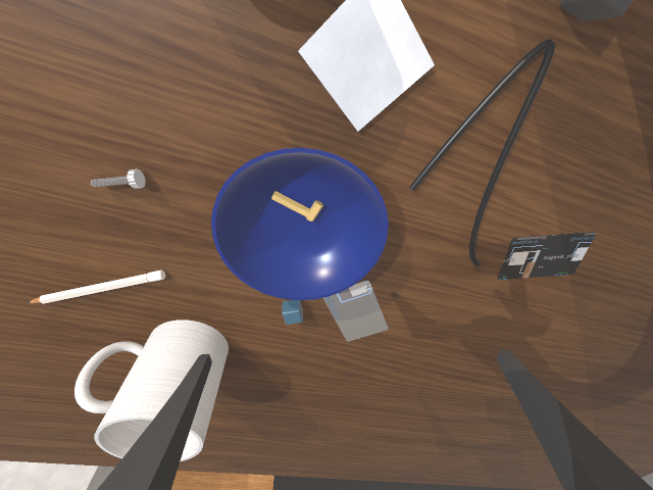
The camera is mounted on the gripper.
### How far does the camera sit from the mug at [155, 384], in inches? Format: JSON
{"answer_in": 10.0}

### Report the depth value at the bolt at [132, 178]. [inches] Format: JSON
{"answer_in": 8.4}

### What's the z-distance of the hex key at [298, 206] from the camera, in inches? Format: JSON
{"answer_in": 9.3}

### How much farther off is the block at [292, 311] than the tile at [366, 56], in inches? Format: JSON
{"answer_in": 4.2}

